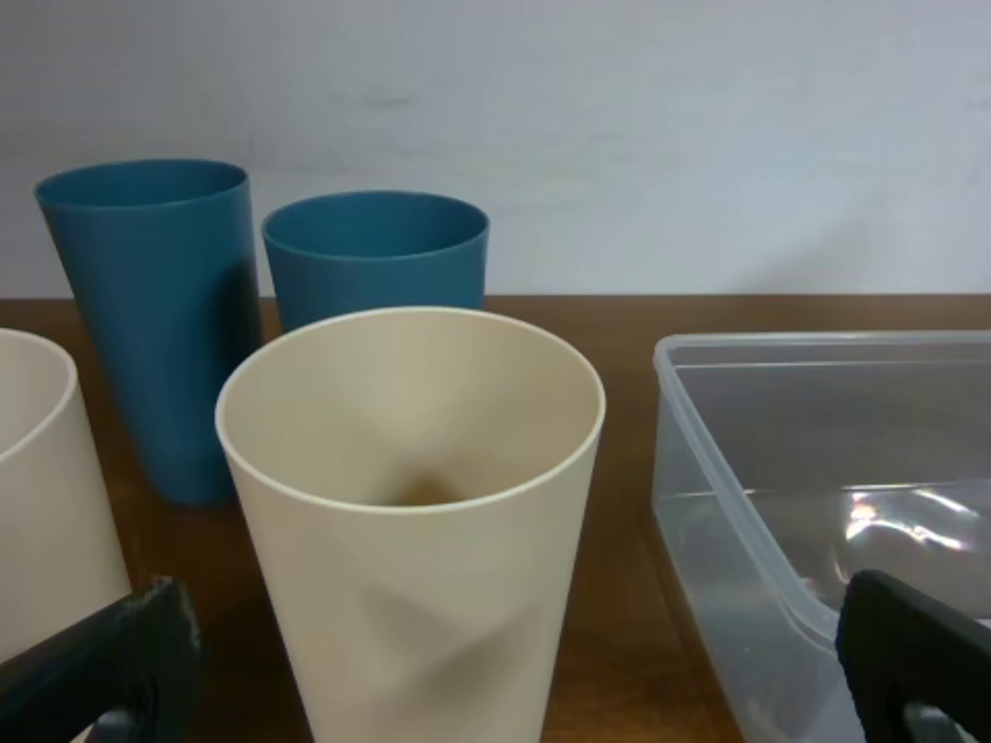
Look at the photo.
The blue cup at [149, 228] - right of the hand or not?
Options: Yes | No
No
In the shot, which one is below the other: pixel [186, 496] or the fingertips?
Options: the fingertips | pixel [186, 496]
the fingertips
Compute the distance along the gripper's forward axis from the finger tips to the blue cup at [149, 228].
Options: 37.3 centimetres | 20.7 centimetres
20.7 centimetres
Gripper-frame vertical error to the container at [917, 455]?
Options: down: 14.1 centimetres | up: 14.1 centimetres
down: 14.1 centimetres
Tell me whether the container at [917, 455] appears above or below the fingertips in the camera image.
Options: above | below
above
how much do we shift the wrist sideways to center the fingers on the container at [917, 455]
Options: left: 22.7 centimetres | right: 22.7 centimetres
right: 22.7 centimetres
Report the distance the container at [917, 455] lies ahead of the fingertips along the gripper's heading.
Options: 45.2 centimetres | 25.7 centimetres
25.7 centimetres
